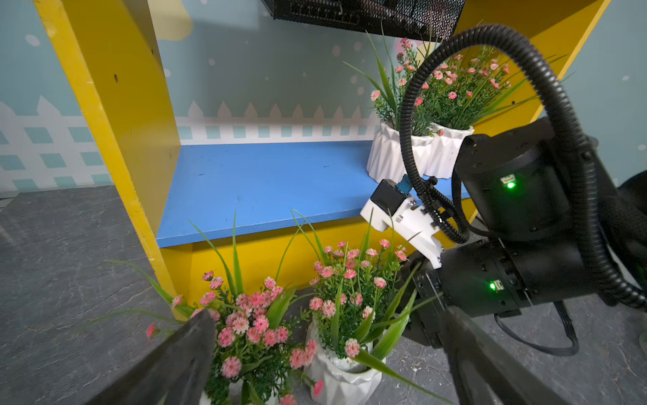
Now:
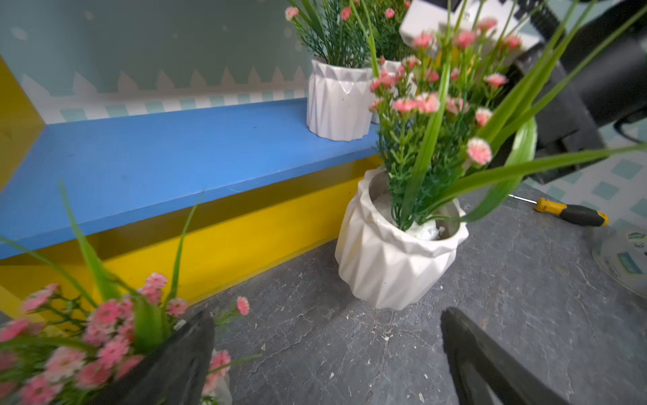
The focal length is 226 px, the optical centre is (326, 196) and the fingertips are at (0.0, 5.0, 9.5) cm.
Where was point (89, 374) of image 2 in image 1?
[252, 334]
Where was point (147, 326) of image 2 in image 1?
[277, 312]
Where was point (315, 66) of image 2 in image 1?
[383, 128]
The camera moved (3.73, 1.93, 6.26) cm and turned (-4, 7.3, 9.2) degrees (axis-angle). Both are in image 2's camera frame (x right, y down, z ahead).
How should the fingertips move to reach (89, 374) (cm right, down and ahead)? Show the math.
In image 1: (252, 334)
Lens distortion: small
Corrected for the turn = (252, 334) rotated by (4, -7.3, -9.2) degrees = (245, 331)
Parallax in x = 245 - 89 = 156 px
Pixels from centre = 245 - 326 = -81 px
Depth = (focal length * move right - pixels from centre * move ahead) / parallax = (226 * 3.73 - (-81) * 6.26) / 156 = (842.98 - (-507.06)) / 156 = 1350.04 / 156 = 8.7 cm
Right of the camera: about -9.2 cm
Down from the camera: about 6.4 cm
From the fingertips = (right, down, depth) - fingertips = (-9.2, 6.4, 8.7) - (0.0, 5.0, 9.5) = (-9.2, 1.4, -0.8) cm
Would the fingertips close on that exact spot? no
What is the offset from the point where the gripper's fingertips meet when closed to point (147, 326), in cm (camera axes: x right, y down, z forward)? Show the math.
In image 1: (277, 312)
Lens distortion: small
Corrected for the turn = (277, 312) rotated by (4, -7.3, -9.2) degrees = (266, 304)
Parallax in x = 266 - 147 = 119 px
Pixels from centre = 266 - 326 = -60 px
Depth = (focal length * move right - pixels from centre * move ahead) / parallax = (226 * 3.73 - (-60) * 6.26) / 119 = (842.98 - (-375.6)) / 119 = 1218.58 / 119 = 10.2 cm
Right of the camera: about -8.1 cm
Down from the camera: about 5.4 cm
From the fingertips = (right, down, depth) - fingertips = (-8.1, 5.4, 10.2) - (0.0, 5.0, 9.5) = (-8.1, 0.4, 0.7) cm
Would the fingertips close on that exact spot? no
